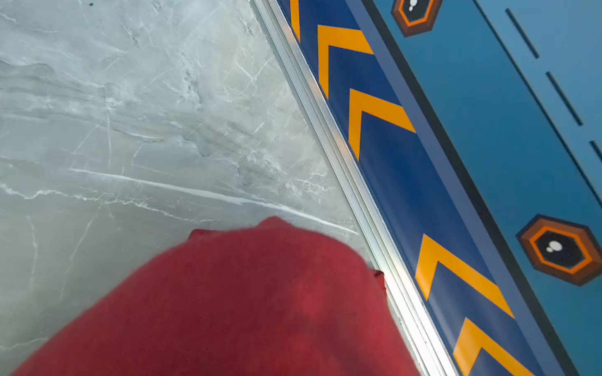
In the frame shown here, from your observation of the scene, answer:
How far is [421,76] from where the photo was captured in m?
0.234

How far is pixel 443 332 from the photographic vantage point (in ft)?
1.044

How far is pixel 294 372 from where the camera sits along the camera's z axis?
2.98 inches

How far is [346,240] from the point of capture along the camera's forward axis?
0.841ft

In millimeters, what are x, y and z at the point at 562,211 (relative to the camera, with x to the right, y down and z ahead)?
(170, 14, 186)

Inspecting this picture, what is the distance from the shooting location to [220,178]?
22.8 cm

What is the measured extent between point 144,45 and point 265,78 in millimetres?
108

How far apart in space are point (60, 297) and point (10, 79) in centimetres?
14.9

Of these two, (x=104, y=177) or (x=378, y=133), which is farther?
(x=378, y=133)

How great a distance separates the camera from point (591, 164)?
0.544 feet

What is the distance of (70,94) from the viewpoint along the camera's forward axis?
20.1 cm

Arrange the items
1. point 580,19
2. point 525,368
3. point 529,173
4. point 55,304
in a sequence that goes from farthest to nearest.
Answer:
point 525,368 > point 529,173 > point 55,304 > point 580,19

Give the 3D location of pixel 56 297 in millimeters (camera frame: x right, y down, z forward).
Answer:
(-151, 63, 172)

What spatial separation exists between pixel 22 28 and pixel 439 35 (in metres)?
0.318

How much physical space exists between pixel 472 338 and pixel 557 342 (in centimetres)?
7.8

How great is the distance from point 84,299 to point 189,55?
19.4 centimetres

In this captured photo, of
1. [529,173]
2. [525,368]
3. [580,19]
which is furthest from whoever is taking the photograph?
[525,368]

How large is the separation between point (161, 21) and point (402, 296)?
1.152 ft

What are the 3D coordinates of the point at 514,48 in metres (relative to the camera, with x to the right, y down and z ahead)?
(0.136, -0.084, 0.175)

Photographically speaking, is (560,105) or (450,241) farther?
(450,241)

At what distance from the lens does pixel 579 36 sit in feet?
0.495

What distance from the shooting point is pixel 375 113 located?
290 millimetres

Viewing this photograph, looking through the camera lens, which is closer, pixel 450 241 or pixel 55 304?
pixel 55 304
